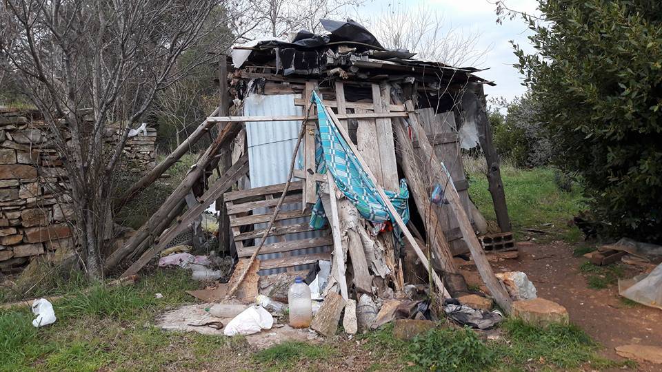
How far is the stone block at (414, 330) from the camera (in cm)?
399.6
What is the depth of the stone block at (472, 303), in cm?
464.8
